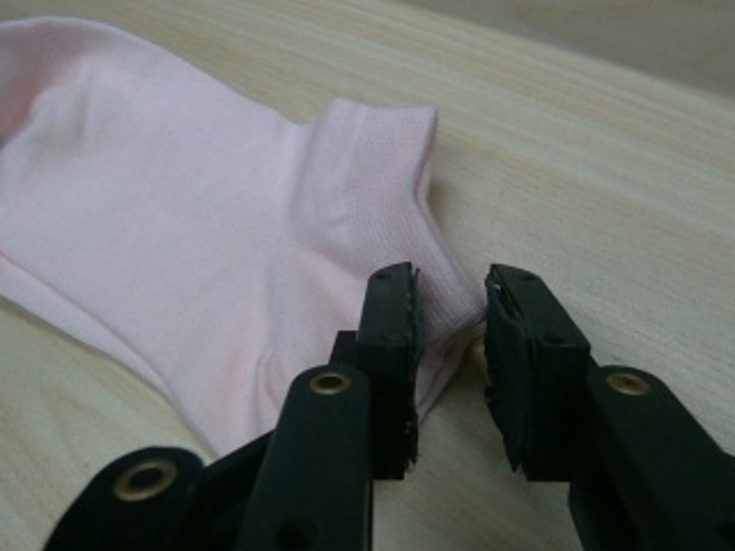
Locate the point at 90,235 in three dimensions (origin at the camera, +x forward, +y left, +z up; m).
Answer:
(0.150, 0.079, 0.012)

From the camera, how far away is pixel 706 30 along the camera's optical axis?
0.466 ft

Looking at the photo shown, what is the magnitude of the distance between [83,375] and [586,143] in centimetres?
15.2

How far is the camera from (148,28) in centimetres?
20.5

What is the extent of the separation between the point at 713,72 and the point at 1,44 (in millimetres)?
212

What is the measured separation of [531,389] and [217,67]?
167 millimetres

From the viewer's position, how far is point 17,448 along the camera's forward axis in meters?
0.14

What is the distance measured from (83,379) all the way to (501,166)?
12.9cm

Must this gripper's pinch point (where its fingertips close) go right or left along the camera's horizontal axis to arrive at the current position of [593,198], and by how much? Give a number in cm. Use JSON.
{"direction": "right", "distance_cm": 4.2}

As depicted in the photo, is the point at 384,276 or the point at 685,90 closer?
the point at 384,276

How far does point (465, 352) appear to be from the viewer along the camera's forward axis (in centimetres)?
10.2

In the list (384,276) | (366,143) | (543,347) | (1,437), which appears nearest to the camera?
(543,347)

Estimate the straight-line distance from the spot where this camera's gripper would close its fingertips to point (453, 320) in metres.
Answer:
0.01

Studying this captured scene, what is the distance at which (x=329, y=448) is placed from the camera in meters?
0.06

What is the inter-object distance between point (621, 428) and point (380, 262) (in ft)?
0.19

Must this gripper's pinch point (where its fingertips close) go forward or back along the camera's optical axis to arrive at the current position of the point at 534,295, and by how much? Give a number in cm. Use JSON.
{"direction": "back", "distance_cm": 2.9}

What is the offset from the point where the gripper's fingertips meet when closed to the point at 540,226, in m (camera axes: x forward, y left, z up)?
(0.017, -0.028, 0.019)

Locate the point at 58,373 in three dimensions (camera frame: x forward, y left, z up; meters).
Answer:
(0.144, 0.085, -0.027)

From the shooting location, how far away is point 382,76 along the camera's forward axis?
0.16m

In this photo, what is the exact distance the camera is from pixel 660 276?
0.12 m

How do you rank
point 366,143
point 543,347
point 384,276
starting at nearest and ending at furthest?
point 543,347 → point 384,276 → point 366,143

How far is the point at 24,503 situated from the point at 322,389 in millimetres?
108

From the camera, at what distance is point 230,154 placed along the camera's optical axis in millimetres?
149

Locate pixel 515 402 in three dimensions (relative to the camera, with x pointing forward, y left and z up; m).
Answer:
(0.075, -0.023, -0.020)

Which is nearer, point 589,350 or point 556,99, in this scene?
point 589,350

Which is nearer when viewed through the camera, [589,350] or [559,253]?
[589,350]

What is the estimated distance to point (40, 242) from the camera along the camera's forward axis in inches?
6.08
